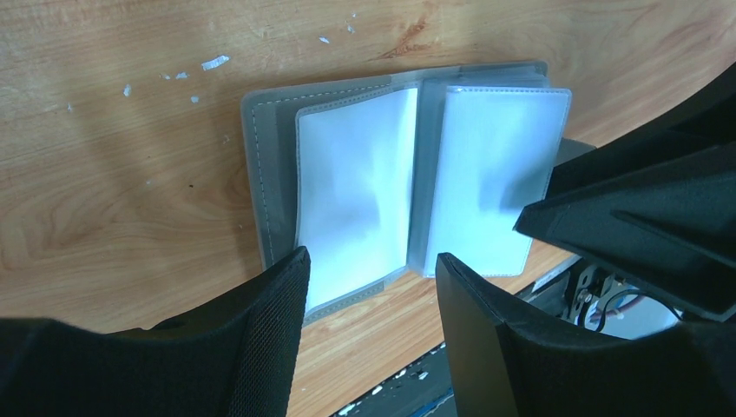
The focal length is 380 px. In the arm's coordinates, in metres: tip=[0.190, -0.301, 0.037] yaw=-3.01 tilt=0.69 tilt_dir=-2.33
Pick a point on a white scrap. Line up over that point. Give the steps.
White scrap: pixel (207, 65)
Spot straight below the gripper: (350, 239)
Error right in the picture ≈ -0.045 m
Error up in the picture ≈ 0.072 m
Picture right, in the arm's axes = (cos(yaw), sin(yaw)) = (cos(-3.01), sin(-3.01)) = (-0.991, -0.131)
Picture up, in the arm's axes = (-sin(yaw), cos(yaw)) = (0.131, -0.991)
Move = error right × picture right + error up × picture up = -0.045 × (-0.991, -0.131) + 0.072 × (0.131, -0.991) = (0.054, -0.065) m
New position = tip + move = (0.190, -0.301) + (0.054, -0.065) = (0.244, -0.366) m
Length of the move = √(0.054² + (-0.065)²) = 0.085 m
Lined up to begin with (within 0.02 m)? 0.085 ≥ 0.02, so no
